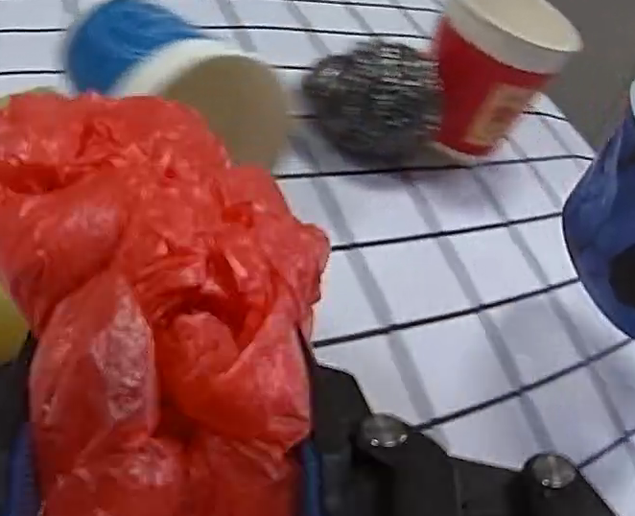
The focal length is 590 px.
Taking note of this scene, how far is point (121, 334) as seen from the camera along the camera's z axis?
0.270ft

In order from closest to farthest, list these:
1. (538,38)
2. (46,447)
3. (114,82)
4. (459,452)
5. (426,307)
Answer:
1. (46,447)
2. (114,82)
3. (459,452)
4. (426,307)
5. (538,38)

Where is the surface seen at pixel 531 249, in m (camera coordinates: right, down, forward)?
(0.104, -0.001, 0.270)

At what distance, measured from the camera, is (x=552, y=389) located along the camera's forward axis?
0.223 m

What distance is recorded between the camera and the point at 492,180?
11.54 inches

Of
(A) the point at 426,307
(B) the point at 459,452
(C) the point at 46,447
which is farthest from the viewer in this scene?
(A) the point at 426,307

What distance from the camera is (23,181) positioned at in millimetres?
100

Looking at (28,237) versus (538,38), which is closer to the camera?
(28,237)

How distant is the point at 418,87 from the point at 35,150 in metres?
0.179

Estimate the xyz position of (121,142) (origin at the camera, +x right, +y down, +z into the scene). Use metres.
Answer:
(-0.037, -0.022, 0.105)

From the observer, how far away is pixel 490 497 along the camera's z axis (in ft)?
0.273

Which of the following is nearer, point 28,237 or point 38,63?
point 28,237

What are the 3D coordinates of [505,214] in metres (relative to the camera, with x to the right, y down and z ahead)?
(0.094, -0.018, 0.279)

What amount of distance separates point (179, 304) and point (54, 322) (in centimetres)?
2.1

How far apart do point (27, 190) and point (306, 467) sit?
2.78 inches

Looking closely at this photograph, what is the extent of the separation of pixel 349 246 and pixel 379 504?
159mm

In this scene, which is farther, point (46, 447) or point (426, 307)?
point (426, 307)

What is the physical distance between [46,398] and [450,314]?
0.175 metres

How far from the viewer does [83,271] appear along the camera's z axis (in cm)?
9.1

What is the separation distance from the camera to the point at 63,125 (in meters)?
0.104

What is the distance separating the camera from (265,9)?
331 millimetres

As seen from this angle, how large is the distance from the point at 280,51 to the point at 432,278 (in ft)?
0.501

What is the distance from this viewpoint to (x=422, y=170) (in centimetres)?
27.8
